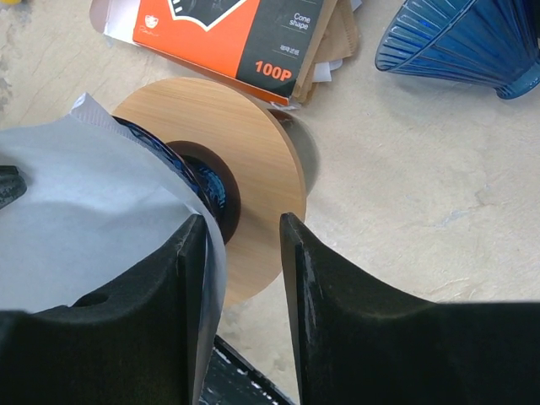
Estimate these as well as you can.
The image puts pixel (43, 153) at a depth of 12.6 cm.
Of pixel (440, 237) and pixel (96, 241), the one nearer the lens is pixel (96, 241).
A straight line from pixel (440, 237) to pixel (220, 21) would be 22.4 cm long.
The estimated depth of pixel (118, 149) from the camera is 12.3 cm.
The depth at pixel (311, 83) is 27.9 cm.
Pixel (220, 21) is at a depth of 24.7 cm.
